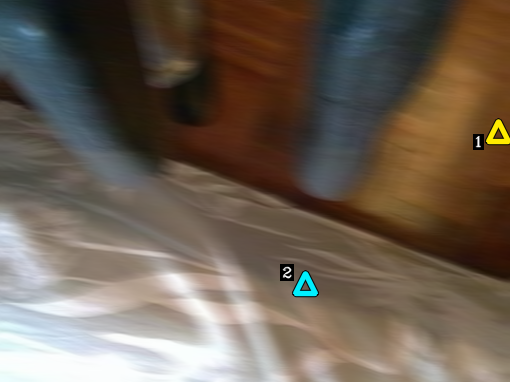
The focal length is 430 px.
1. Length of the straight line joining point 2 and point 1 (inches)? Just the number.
22.2
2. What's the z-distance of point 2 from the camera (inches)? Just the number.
10.9
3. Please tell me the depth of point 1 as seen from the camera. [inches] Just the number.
26.7
